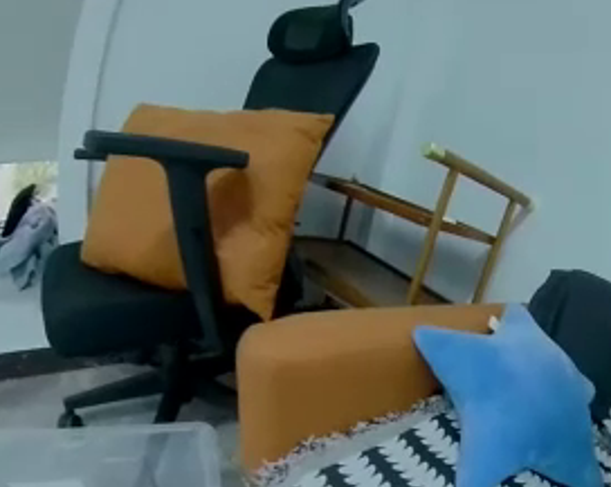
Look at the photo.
Tell me if the point at (567, 41) is beyond 50 centimetres from the camera.
[A] Yes
[B] No
A
Can you tell if the point at (578, 187) is closer to the camera than the point at (403, 313)?
[A] Yes
[B] No
B
How much farther off is the point at (358, 243) than the point at (607, 61)?
[A] 148.8 centimetres
[B] 74.3 centimetres
B
Depth to the point at (603, 32), please.
[A] 13.4 centimetres
[B] 6.5 centimetres
[C] 57.1 centimetres
[D] 27.7 centimetres
C
Report the depth value at the point at (416, 140).
[A] 114.4 centimetres
[B] 198.8 centimetres
A
I need the actual distance from the point at (358, 243) to the point at (603, 32), not the on-screen one.
[A] 100.8 centimetres
[B] 220.3 centimetres
A
How far do you reckon the point at (578, 187) is from the point at (416, 140)?
[A] 32.1 centimetres
[B] 61.7 centimetres
B
